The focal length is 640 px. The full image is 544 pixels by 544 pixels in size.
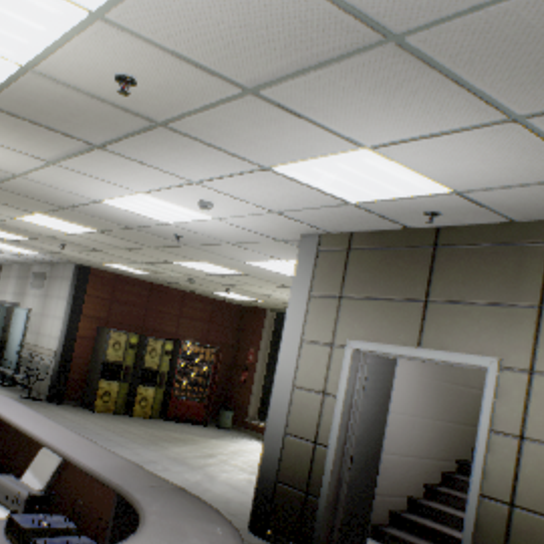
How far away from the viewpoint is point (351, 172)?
4943 mm

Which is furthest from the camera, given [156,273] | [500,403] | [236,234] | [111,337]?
[111,337]

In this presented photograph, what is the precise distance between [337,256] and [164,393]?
9.77 metres

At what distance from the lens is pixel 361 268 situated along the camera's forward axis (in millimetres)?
6634

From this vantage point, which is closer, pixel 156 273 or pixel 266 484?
pixel 266 484

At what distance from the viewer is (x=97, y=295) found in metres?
14.9

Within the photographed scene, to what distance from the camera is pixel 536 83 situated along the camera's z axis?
128 inches

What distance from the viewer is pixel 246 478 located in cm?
1002

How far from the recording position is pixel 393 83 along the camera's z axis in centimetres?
344

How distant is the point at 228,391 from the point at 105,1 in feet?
49.8

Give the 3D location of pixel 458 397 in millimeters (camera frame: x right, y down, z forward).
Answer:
(2380, 1690, 8947)

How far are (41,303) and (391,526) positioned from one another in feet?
36.3

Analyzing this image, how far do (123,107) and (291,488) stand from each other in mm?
4213

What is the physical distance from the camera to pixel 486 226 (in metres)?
5.75

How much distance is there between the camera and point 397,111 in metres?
3.77

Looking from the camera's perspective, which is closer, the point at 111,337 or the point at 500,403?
the point at 500,403

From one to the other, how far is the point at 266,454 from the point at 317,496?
0.80 meters

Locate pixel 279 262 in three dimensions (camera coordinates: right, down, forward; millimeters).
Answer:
(40, -109, 9590)

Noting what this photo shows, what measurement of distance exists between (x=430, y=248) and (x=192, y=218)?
2.75 m

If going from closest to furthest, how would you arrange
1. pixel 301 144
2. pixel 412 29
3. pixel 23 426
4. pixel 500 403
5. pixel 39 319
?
1. pixel 412 29
2. pixel 23 426
3. pixel 301 144
4. pixel 500 403
5. pixel 39 319

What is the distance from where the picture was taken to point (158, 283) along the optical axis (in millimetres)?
15786

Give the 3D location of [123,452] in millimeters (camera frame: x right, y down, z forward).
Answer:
(-2387, 2888, 9915)

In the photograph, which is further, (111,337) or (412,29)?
(111,337)
